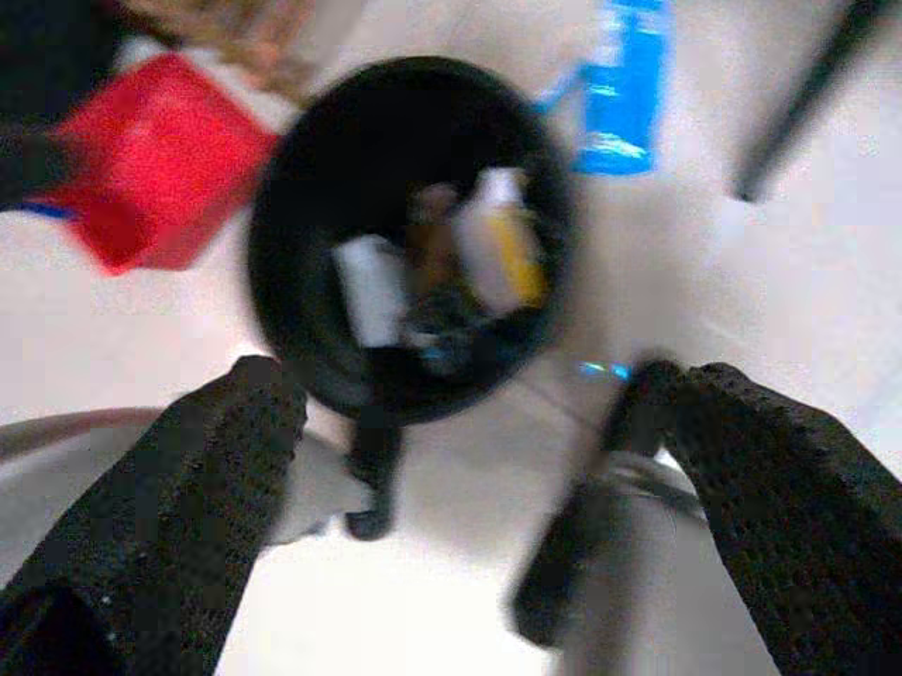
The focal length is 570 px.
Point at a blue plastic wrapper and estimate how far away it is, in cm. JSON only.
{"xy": [622, 78], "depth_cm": 53.8}
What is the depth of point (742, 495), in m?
0.082
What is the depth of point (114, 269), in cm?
65.7
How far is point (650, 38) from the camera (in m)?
0.539
